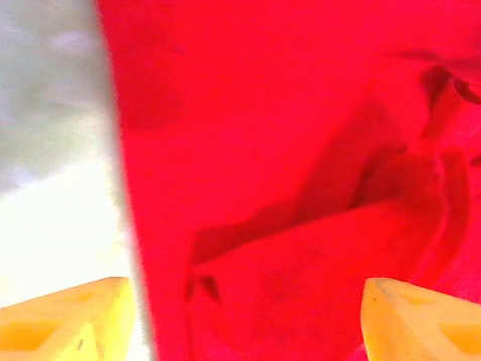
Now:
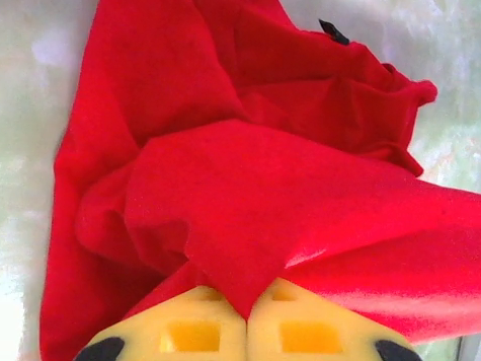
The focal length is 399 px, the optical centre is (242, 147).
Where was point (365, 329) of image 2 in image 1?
on the gripper
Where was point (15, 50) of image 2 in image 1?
out of view
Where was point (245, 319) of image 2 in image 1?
on the gripper
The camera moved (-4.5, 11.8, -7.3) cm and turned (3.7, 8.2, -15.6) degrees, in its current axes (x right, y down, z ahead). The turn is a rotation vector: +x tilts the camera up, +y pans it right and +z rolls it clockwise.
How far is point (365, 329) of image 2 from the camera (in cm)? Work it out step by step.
Match in image 1: it moves with the camera, so can't triangulate
Depth ≈ 6.6 cm
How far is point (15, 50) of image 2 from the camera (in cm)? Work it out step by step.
Match in image 1: out of view, so can't triangulate
Depth ≈ 15.7 cm
